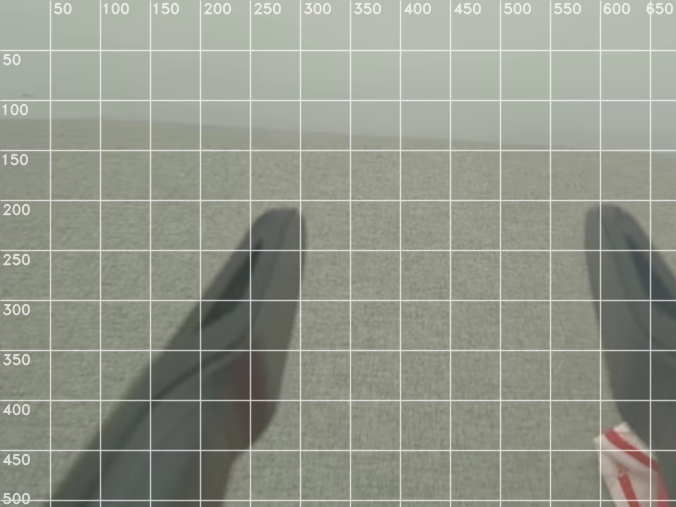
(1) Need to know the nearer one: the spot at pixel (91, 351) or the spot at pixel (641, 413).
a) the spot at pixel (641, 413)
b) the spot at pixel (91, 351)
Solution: a
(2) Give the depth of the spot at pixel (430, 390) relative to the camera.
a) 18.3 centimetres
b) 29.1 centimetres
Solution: b
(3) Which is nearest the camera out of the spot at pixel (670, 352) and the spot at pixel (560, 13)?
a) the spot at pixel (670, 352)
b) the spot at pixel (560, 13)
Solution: a
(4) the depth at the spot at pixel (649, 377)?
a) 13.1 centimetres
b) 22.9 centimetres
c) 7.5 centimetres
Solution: c
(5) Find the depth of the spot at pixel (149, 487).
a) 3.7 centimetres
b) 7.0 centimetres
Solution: b
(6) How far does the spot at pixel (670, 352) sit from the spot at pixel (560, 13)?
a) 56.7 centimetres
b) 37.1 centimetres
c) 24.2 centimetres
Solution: a
